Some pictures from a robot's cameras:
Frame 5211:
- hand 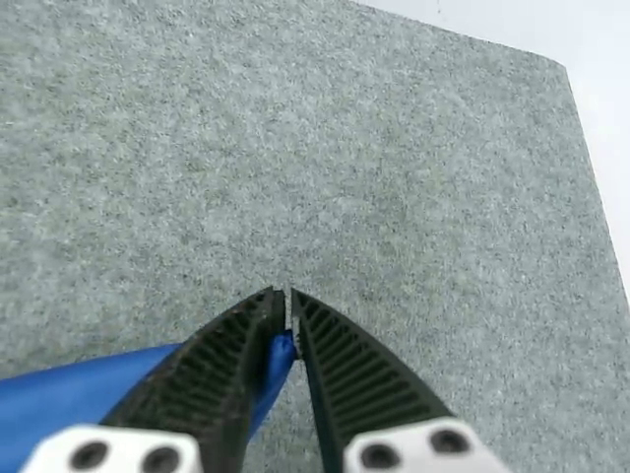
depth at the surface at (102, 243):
193 millimetres
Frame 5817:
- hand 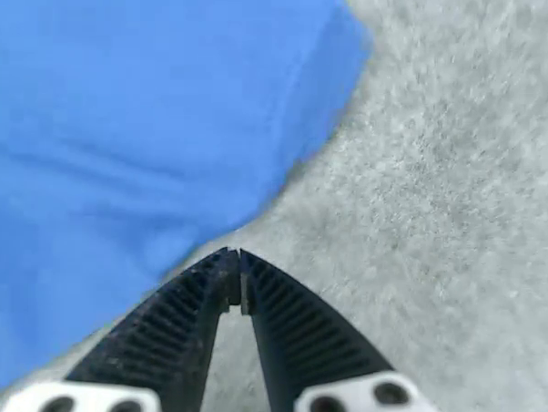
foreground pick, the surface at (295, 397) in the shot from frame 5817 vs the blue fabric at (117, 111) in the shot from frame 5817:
the surface at (295, 397) in the shot from frame 5817
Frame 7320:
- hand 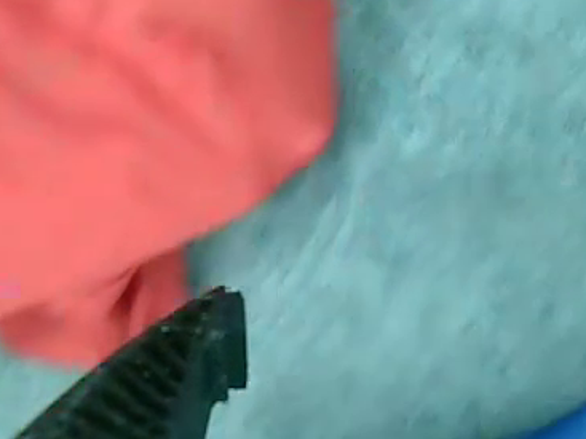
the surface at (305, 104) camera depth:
222 millimetres
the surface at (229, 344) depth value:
126 millimetres
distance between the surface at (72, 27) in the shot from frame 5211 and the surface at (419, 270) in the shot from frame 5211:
214 millimetres
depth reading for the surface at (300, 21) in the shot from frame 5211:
265 millimetres
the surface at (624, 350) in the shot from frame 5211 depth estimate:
295 millimetres
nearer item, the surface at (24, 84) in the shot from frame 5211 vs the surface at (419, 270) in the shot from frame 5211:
the surface at (24, 84) in the shot from frame 5211
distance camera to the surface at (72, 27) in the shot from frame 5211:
212 millimetres
